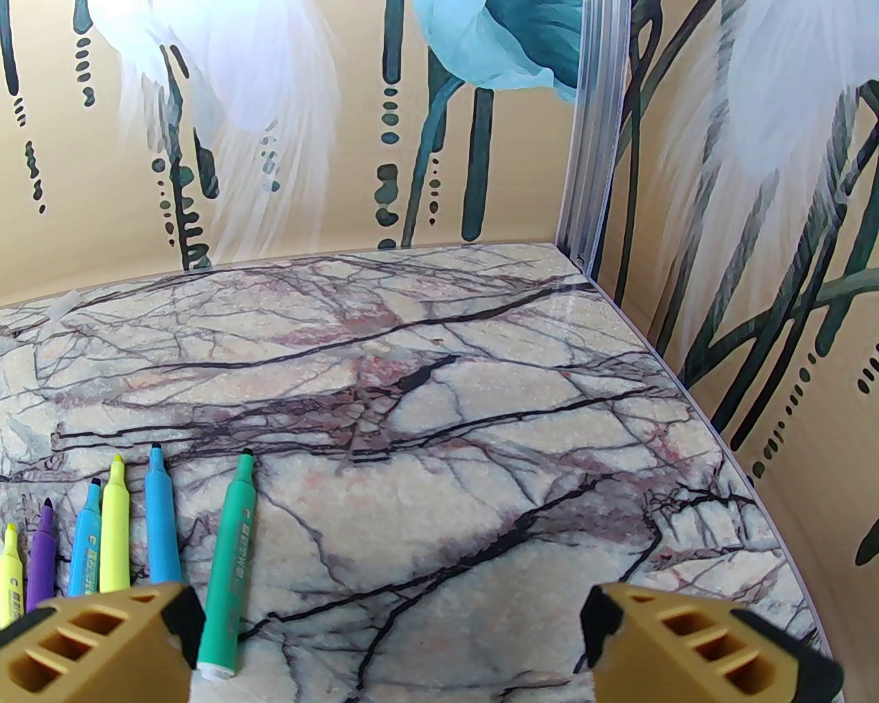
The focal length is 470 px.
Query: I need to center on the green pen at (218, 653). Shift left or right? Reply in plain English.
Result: Left.
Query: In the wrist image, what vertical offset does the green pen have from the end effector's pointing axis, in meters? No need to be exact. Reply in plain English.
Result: Offset is 0.08 m down.
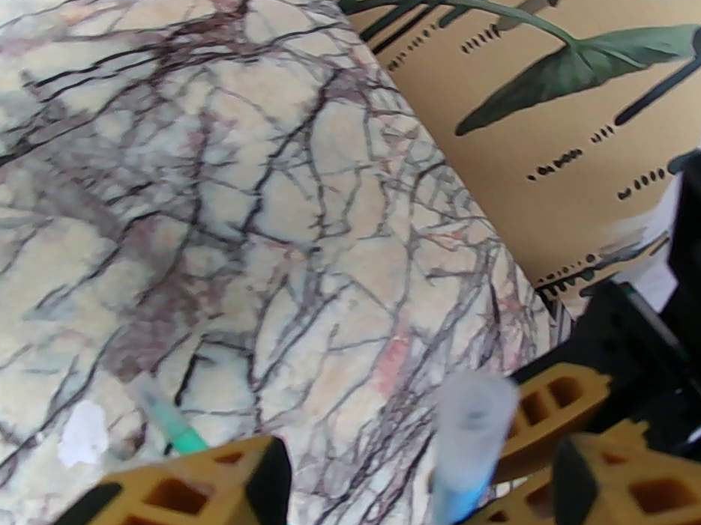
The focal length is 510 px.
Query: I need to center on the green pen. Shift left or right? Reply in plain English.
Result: Left.
